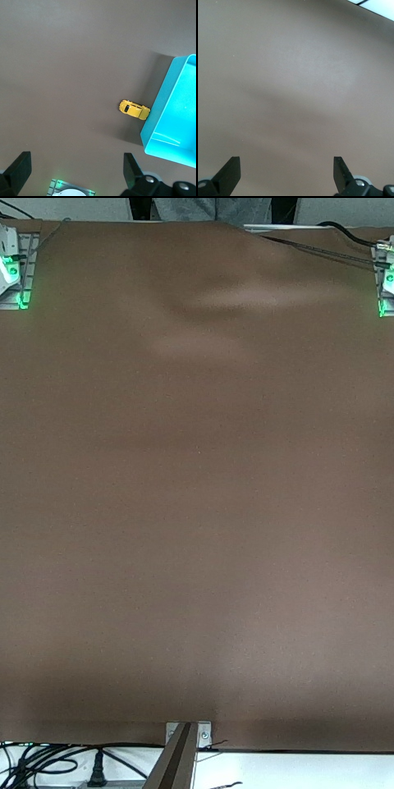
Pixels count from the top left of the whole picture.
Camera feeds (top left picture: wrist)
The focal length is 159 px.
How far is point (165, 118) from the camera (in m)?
0.573
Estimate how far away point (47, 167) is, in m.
0.661
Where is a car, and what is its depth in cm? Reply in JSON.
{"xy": [134, 109], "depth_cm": 53.5}
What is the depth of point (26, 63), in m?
0.543
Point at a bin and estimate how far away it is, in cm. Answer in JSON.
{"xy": [186, 118], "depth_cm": 56.8}
